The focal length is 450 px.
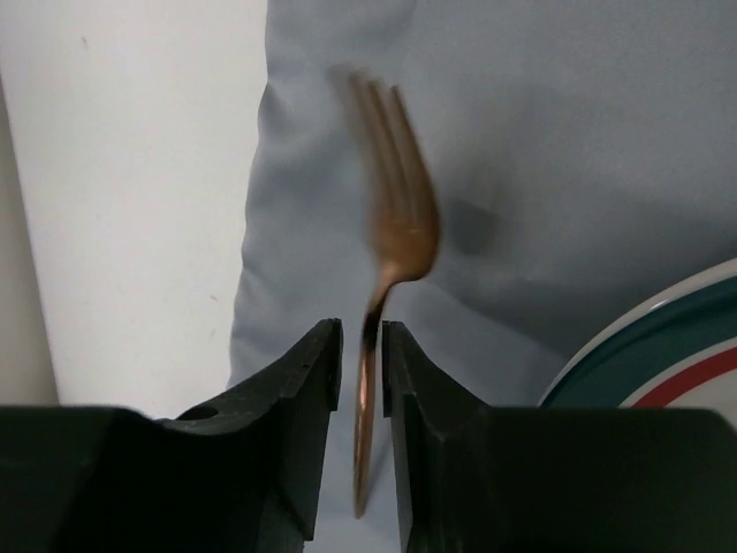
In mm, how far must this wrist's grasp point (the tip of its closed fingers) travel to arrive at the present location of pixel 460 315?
36

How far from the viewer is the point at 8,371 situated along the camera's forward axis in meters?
0.492

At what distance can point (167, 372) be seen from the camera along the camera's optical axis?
0.328 m

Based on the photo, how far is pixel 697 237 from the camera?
0.109 meters

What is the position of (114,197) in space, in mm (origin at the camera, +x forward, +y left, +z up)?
(306, 180, 52)

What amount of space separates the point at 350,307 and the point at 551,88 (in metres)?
0.111

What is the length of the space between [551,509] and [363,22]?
0.156m

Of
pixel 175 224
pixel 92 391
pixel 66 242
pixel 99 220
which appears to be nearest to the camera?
pixel 175 224

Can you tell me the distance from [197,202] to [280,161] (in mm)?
80

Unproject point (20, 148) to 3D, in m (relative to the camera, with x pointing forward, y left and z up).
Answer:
(0.392, 0.315, 0.110)

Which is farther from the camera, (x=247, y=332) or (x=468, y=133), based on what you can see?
(x=247, y=332)

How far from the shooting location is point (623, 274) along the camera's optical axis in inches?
4.80

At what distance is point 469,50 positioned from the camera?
5.16 inches

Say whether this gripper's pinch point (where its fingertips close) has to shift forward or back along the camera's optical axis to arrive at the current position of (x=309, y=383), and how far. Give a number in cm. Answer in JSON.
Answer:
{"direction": "back", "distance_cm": 4.6}

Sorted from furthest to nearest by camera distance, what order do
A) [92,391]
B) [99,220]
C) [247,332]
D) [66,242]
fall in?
[92,391] > [66,242] > [99,220] > [247,332]

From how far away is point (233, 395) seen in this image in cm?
8.7

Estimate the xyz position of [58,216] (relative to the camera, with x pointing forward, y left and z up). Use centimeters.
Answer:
(37.8, 27.1, 4.8)

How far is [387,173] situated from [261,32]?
0.291ft

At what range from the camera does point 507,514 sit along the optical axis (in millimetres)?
30

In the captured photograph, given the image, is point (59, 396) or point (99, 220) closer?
point (99, 220)

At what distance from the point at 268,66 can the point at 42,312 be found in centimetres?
46.7

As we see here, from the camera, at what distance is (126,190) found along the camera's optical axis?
0.960 ft

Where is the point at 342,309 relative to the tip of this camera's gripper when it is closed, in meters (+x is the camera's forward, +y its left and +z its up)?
(0.044, 0.010, 0.004)

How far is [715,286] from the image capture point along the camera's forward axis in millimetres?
105

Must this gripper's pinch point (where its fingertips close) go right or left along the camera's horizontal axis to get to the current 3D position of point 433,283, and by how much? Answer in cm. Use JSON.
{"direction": "right", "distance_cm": 2.5}

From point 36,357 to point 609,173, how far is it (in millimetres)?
607

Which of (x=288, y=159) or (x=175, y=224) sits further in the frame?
(x=175, y=224)
